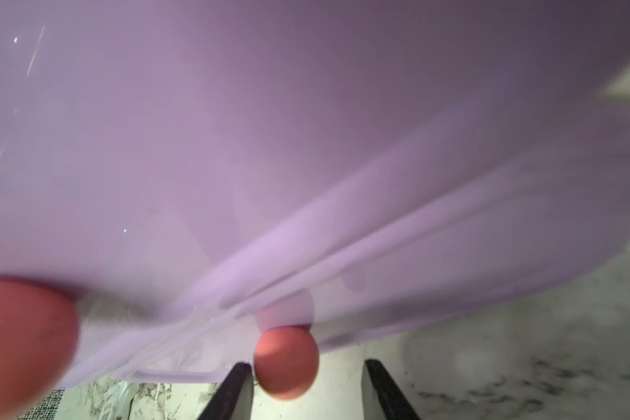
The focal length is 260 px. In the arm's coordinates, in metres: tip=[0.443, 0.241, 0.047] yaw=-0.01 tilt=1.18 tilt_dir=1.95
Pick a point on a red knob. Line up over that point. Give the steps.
Red knob: pixel (285, 360)
Going straight down, the gripper lands at: (307, 378)
Error right in the picture ≈ 0.001 m
Error up in the picture ≈ 0.005 m
Picture right, in the arm's axes = (cos(yaw), sin(yaw)) = (cos(-0.01), sin(-0.01)) = (1.000, -0.010)
Picture up, in the arm's axes = (-sin(yaw), cos(yaw)) = (0.010, 1.000)
Move = error right × picture right + error up × picture up = 0.001 × (1.000, -0.010) + 0.005 × (0.010, 1.000) = (0.001, 0.005) m
Goal = tip + move = (0.443, 0.241) + (0.001, 0.005) = (0.444, 0.246) m
Distance to move = √(0.001² + 0.005²) = 0.005 m
Lined up to begin with (within 0.02 m)? 0.005 < 0.02, so yes
